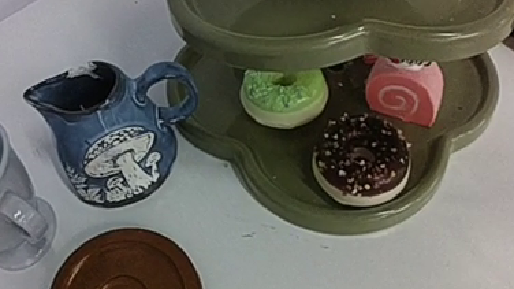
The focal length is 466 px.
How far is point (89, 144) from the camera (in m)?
0.302
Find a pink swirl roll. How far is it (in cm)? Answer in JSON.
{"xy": [403, 91], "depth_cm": 32.7}
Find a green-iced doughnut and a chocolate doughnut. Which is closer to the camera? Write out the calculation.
Green-iced doughnut: at (282, 96), depth ≈ 33.8 cm
Chocolate doughnut: at (360, 156), depth ≈ 30.1 cm
Depths: 30.1 < 33.8
Closer to the camera: chocolate doughnut
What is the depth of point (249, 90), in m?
0.350
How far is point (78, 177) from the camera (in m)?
0.325
